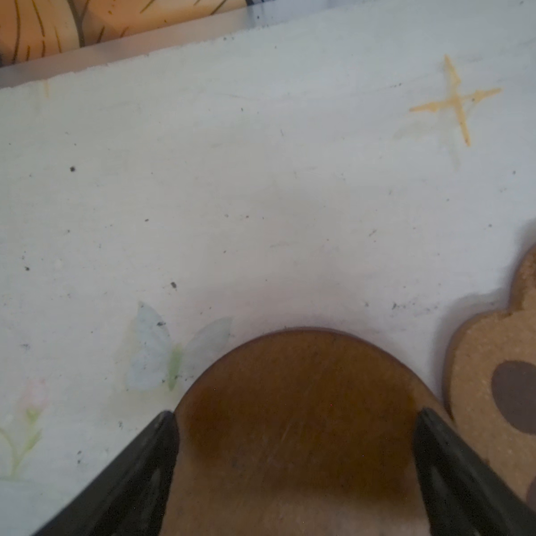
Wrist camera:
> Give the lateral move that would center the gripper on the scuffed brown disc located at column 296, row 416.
Right: 0.1 cm.
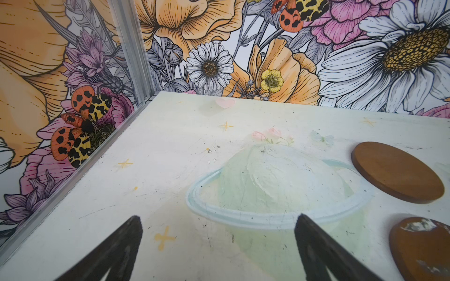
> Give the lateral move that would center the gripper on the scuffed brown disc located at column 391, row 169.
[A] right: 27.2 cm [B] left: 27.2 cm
A
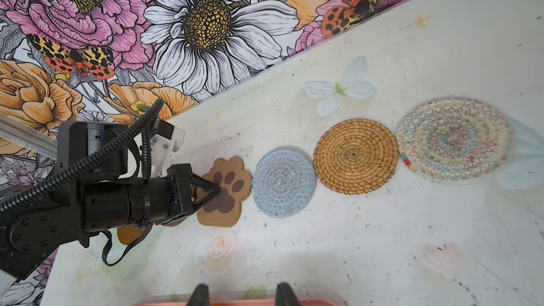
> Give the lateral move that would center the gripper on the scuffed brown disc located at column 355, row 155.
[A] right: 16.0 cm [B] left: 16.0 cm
A
